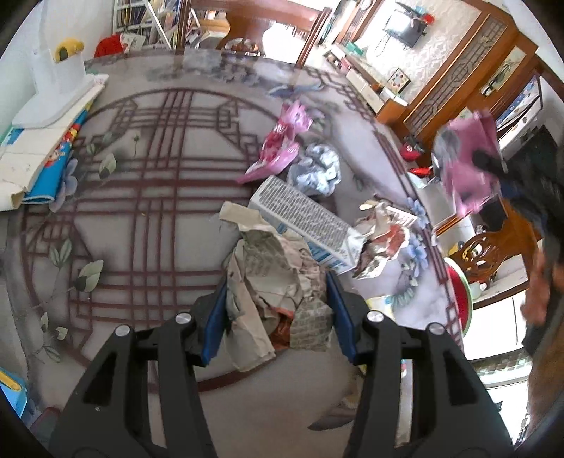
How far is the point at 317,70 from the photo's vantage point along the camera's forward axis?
0.516m

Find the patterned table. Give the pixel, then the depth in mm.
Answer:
(141, 197), 199 mm

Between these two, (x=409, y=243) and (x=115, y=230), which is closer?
(x=115, y=230)

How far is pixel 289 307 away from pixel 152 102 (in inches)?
14.13

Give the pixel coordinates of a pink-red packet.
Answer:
[282, 144]

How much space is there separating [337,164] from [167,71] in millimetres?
387

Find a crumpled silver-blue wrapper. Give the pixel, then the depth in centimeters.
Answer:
(317,169), 22.9 centimeters

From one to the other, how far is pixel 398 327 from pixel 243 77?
18.66 inches

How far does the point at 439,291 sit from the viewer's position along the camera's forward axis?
0.278 m

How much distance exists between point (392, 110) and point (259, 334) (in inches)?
108.88

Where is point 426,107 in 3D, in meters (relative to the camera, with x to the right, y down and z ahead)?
(1.654, -1.284, 1.802)

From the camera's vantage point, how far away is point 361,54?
8.463ft

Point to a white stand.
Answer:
(60, 88)

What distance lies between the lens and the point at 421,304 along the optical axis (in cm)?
25.4

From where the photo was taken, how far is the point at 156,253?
0.181m

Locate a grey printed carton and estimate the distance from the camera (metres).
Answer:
[303,218], 0.188 metres

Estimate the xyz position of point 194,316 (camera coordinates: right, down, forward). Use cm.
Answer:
(-3.4, 3.8, 7.5)

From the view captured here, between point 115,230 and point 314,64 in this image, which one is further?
point 314,64

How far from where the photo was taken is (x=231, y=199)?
0.235 metres

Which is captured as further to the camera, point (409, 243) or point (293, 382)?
point (409, 243)

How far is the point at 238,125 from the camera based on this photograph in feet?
0.970

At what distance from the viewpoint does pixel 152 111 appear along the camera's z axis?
0.259 m

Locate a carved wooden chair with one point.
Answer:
(483, 254)
